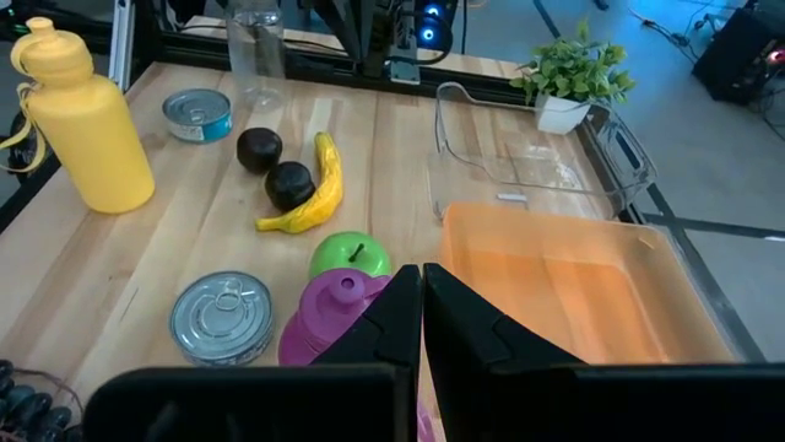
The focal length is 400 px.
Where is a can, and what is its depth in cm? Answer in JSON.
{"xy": [222, 312], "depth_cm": 35.2}
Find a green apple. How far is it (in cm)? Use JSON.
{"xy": [350, 249], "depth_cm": 36.8}
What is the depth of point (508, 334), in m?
0.067
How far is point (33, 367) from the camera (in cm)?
32.7
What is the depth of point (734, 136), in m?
2.536
